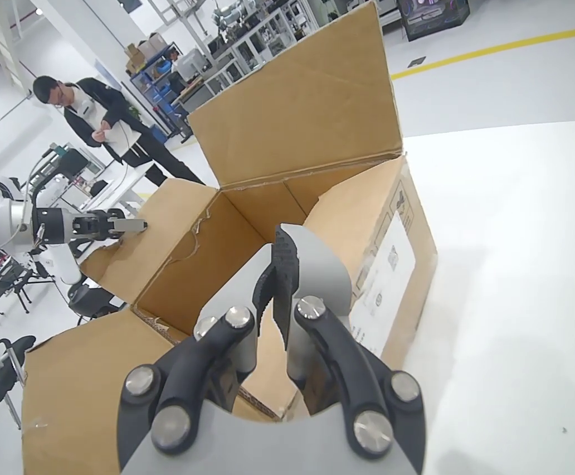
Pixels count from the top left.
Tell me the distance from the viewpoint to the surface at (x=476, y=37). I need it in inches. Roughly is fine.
75 in.

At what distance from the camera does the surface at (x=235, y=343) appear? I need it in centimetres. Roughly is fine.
Looks like 7 cm.

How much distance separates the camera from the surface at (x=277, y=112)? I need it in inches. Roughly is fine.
Roughly 11 in.

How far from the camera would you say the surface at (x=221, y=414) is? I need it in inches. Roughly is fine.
It's 2 in away.

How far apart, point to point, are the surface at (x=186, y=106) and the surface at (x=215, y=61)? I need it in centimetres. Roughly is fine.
roughly 93 cm

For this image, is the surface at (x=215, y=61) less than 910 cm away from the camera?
Yes

